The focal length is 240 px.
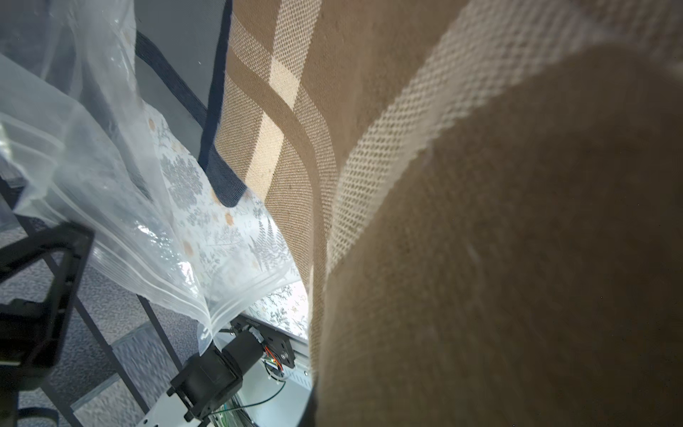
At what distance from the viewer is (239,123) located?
17.9cm

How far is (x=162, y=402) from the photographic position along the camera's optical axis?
0.363 metres

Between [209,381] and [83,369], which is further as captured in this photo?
[83,369]

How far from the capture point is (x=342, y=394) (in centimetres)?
5.8

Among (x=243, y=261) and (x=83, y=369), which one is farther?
(x=83, y=369)

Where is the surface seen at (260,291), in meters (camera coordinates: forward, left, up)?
(0.415, 0.145, -0.124)

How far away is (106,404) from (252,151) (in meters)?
0.721

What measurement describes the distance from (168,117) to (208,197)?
0.407 feet

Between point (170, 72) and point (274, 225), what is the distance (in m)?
0.234

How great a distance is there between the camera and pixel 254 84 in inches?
6.28

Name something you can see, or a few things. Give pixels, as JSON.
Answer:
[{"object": "lifted scarf", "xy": [480, 221]}]

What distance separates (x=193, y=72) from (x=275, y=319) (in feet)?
1.211

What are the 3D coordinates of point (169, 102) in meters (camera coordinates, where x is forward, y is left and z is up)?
(0.346, 0.253, 0.152)

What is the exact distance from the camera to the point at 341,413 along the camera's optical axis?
0.182 feet

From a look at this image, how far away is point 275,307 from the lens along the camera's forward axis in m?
0.415

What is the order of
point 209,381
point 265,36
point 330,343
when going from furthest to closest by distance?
1. point 209,381
2. point 265,36
3. point 330,343

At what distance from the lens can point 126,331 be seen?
0.552 m

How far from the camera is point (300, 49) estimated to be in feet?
0.422
